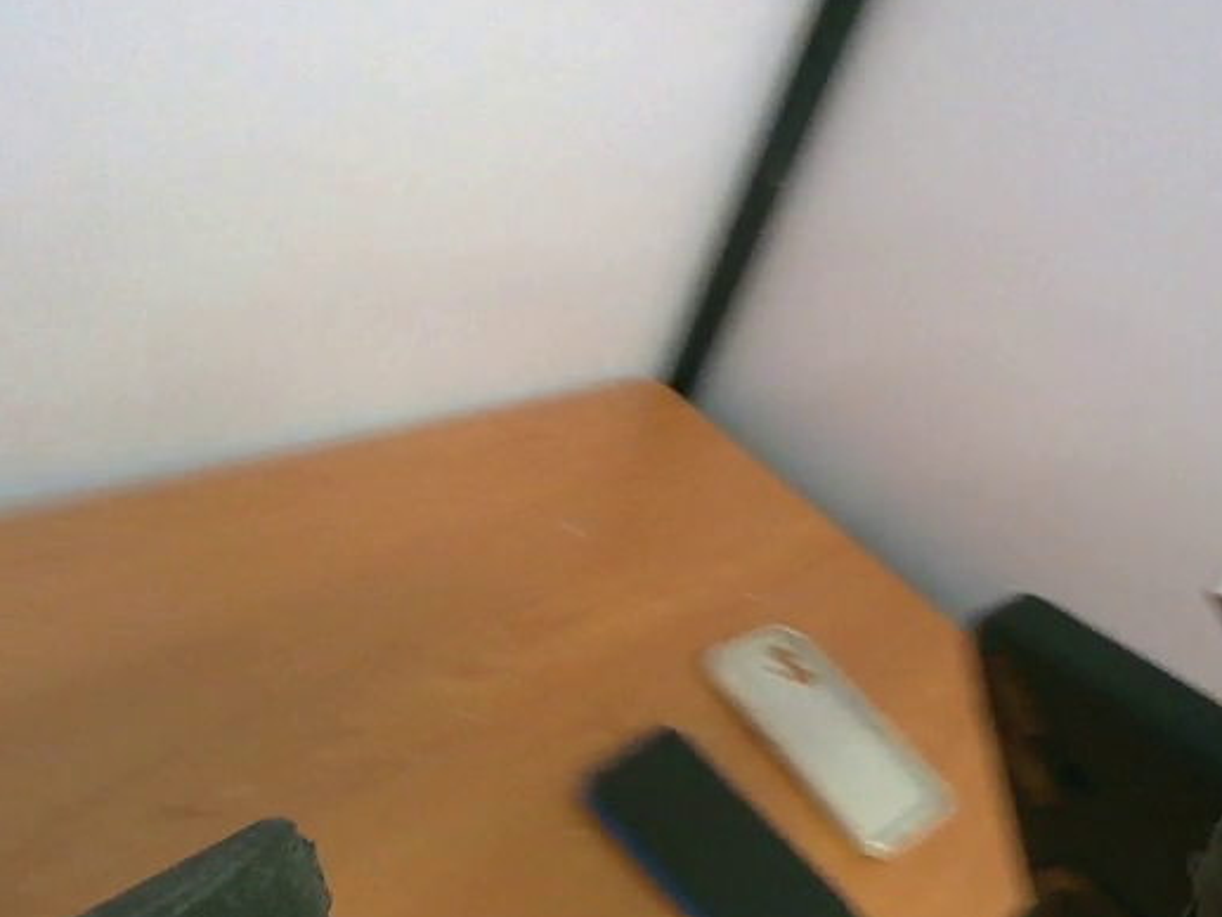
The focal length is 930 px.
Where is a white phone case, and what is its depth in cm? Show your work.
Position in the image: (880, 790)
Opposite edges: (743, 636), (921, 836)
Apparent size = sqrt((921 - 743)^2 + (836 - 636)^2) = 268 px
True size ≈ 15.9 cm
Depth = focal length * true size / apparent size = 930 * 15.9 / 268 = 55.2 cm
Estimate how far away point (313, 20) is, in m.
0.406
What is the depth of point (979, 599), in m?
0.731
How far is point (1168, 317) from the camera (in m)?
0.598
